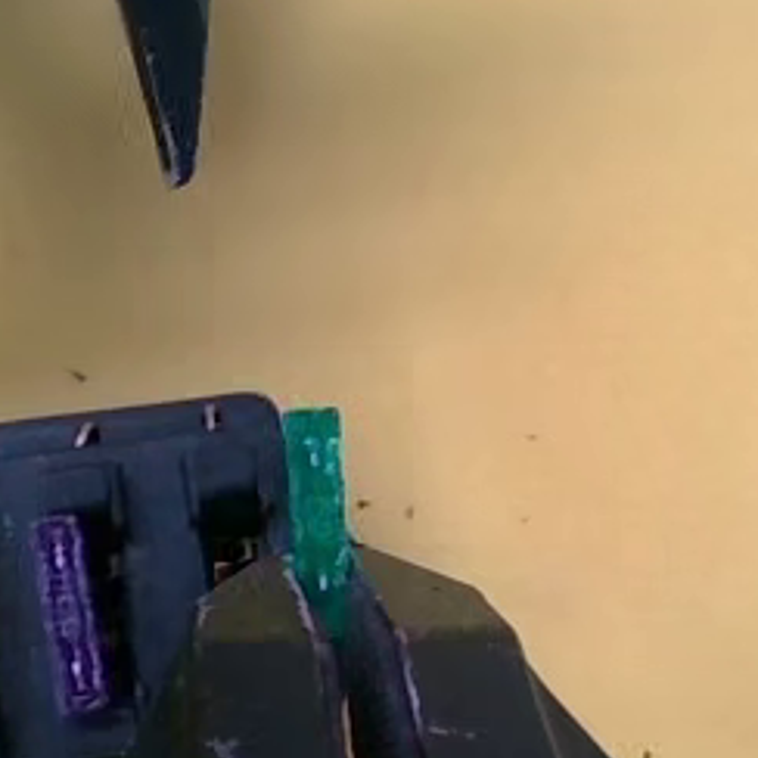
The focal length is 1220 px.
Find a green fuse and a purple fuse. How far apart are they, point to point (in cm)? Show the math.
Green fuse: pixel (321, 542), depth ~ 9.6 cm
Purple fuse: pixel (79, 641), depth ~ 12.2 cm
Gap across the image ~ 2.5 cm
Depth gap = 12.2 - 9.6 = 2.6 cm
Total distance = sqrt(gap across the image**2 + depth gap**2) = sqrt(2.5**2 + 2.6**2) = 3.6 cm
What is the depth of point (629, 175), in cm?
16.5
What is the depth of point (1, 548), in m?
0.13
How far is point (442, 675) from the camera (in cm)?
7.5
